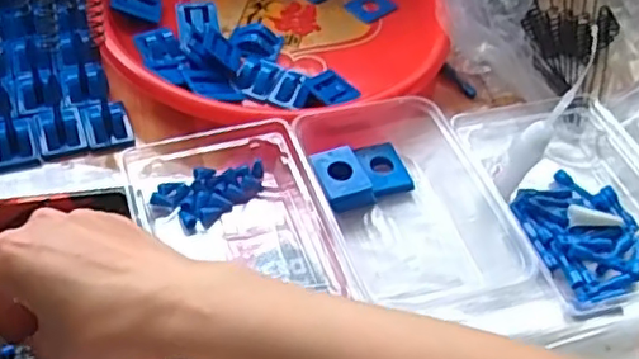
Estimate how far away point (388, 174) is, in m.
0.52
